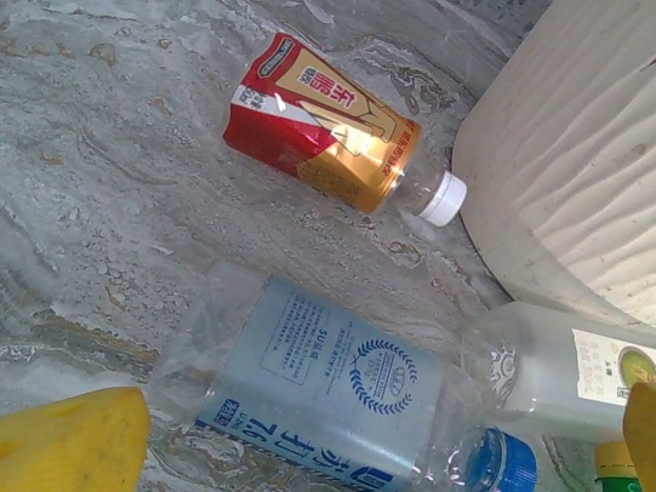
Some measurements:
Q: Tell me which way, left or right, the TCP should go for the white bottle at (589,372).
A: Right, I think.
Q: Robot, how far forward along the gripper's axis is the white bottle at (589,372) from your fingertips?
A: Around 105 millimetres forward.
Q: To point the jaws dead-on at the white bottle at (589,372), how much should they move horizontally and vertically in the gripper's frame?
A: You'd move 98 millimetres right and 84 millimetres down.
